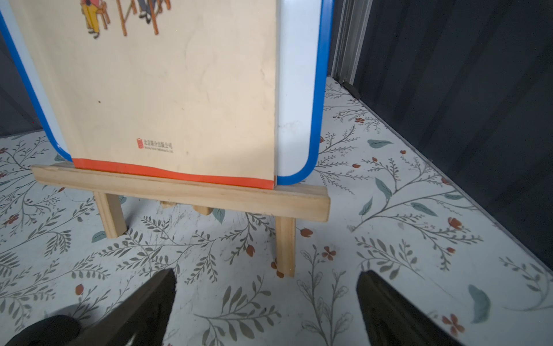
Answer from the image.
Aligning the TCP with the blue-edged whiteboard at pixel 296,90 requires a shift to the right.
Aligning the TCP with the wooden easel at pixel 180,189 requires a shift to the left.
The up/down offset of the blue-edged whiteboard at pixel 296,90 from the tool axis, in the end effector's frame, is 0.076 meters up.
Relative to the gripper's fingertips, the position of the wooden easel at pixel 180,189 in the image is higher.
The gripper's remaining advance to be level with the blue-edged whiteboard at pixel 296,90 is 0.057 meters.
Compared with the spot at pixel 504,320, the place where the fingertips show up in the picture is higher.
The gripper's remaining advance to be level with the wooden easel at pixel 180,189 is 0.053 meters.
